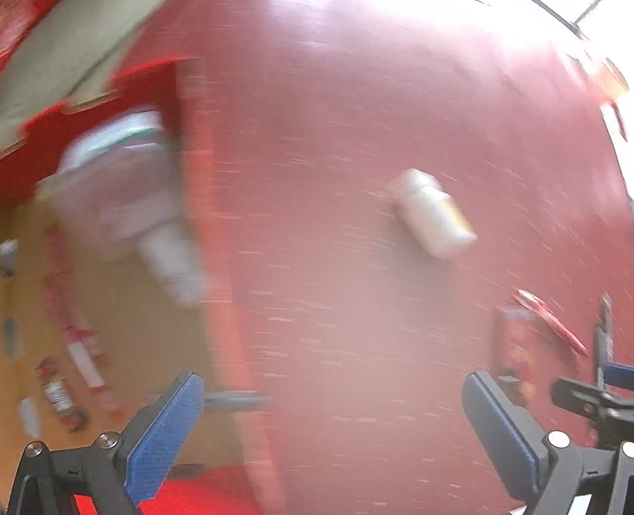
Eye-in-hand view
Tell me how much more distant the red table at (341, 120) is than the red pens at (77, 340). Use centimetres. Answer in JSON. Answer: {"answer_cm": 6.6}
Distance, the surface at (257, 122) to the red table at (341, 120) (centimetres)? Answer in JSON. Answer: {"answer_cm": 6.9}
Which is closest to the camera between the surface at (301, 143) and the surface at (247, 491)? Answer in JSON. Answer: {"answer": "surface at (247, 491)"}
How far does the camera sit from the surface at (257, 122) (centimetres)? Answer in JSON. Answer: {"answer_cm": 23.3}
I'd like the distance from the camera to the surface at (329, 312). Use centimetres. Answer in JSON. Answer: {"answer_cm": 20.7}
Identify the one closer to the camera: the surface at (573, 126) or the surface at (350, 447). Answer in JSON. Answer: {"answer": "surface at (350, 447)"}
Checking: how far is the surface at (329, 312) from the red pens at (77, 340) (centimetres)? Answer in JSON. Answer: {"answer_cm": 19.3}
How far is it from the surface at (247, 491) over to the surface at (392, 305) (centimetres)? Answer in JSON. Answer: {"answer_cm": 16.9}
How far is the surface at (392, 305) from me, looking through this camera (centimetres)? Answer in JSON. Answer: {"answer_cm": 21.3}
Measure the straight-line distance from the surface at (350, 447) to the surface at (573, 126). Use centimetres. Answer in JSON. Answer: {"answer_cm": 47.9}
